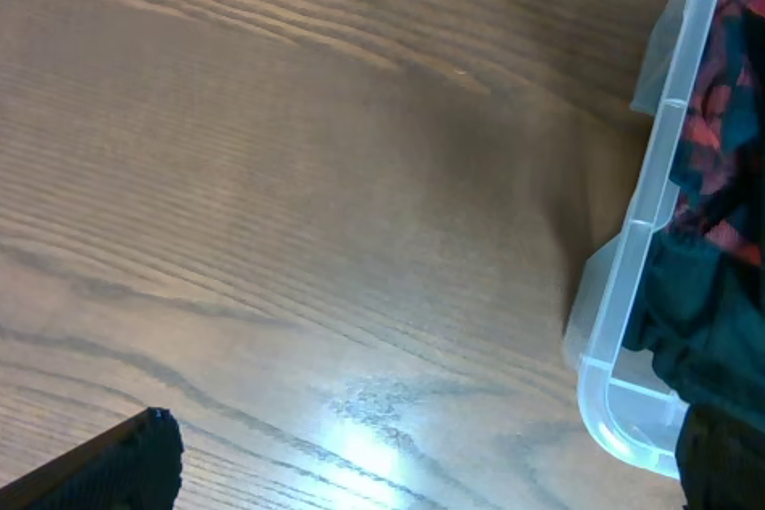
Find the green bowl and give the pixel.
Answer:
not visible
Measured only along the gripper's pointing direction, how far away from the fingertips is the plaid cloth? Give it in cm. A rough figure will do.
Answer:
16
